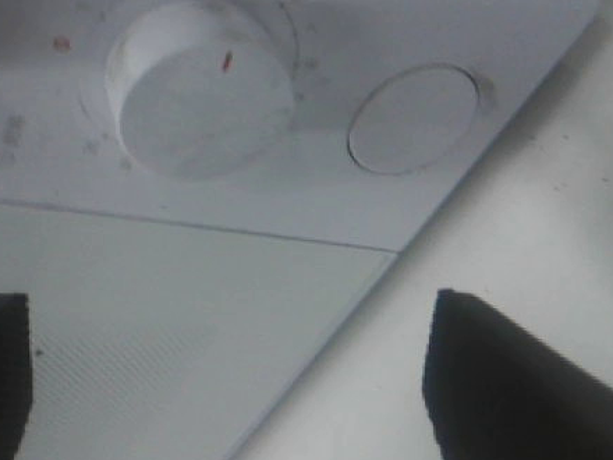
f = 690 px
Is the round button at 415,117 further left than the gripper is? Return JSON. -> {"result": false}
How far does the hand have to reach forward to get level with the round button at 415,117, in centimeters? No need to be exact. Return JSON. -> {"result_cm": 7}
